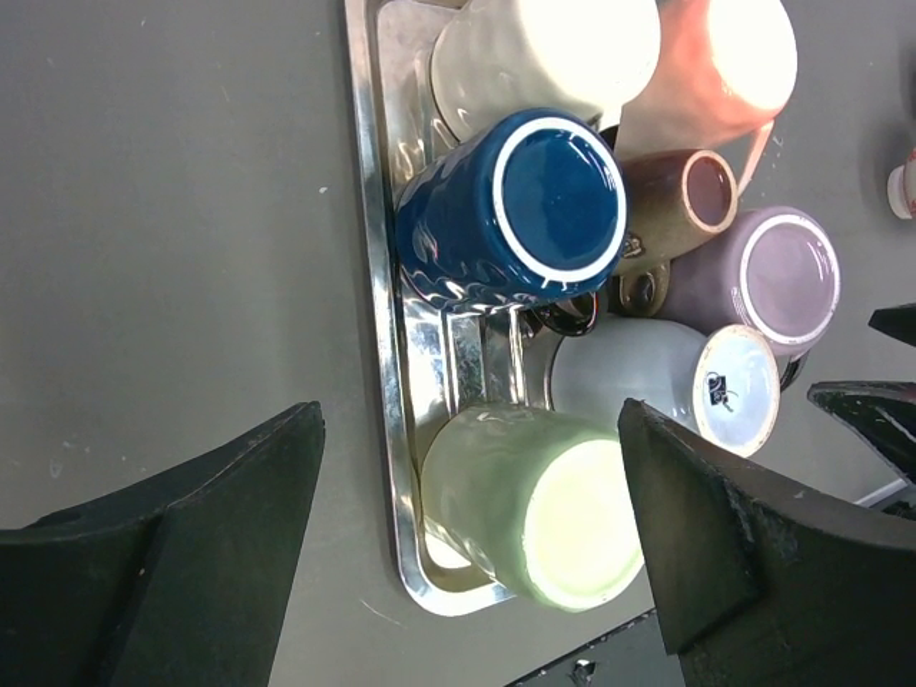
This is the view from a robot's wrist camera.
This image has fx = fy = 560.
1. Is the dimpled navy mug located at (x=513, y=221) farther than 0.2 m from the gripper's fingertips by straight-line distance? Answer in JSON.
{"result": false}
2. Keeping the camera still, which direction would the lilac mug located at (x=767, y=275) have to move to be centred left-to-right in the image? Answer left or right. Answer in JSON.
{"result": "left"}
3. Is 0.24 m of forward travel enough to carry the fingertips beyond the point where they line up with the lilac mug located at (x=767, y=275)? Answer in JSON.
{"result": true}
